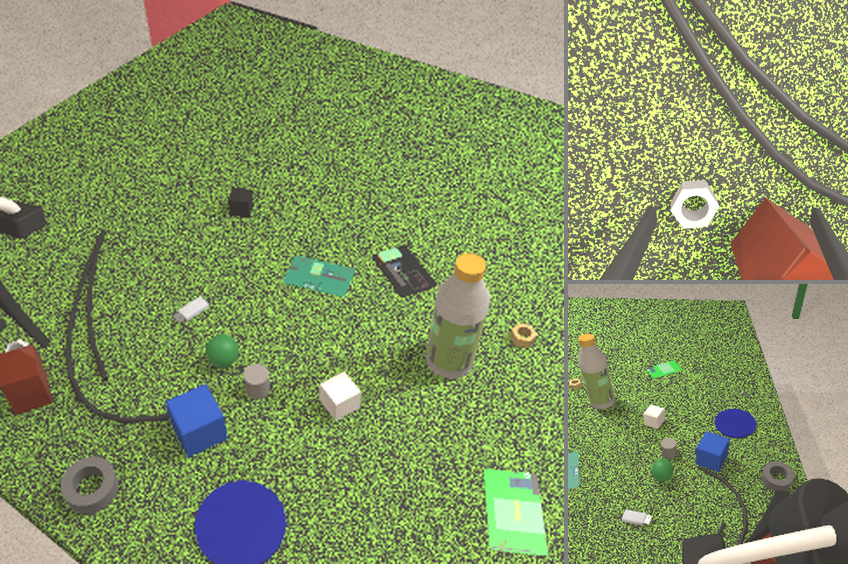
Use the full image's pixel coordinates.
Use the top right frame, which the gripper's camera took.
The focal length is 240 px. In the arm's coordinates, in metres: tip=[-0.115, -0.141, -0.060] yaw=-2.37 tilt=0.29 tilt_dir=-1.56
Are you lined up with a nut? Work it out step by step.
Nut: at (695, 215)
Going straight down, the gripper lands at: (721, 185)
Error right in the picture ≈ -0.017 m
Error up in the picture ≈ -0.017 m
Picture right, in the arm's axes = (cos(yaw), sin(yaw)) = (cos(-2.37), sin(-2.37)) = (-0.717, -0.697)
Picture up, in the arm's axes = (-sin(yaw), cos(yaw)) = (0.697, -0.717)
Move = error right · picture right + error up · picture up = -0.017 · (-0.717, -0.697) + (-0.017) · (0.697, -0.717) = (0.000, 0.024) m
Goal = tip + move = (-0.115, -0.141) + (0.000, 0.024) = (-0.115, -0.117) m
Length of the move = √(0.000² + 0.024²) = 0.024 m
Lined up (within 0.02 m)? 0.024 ≥ 0.02, so no
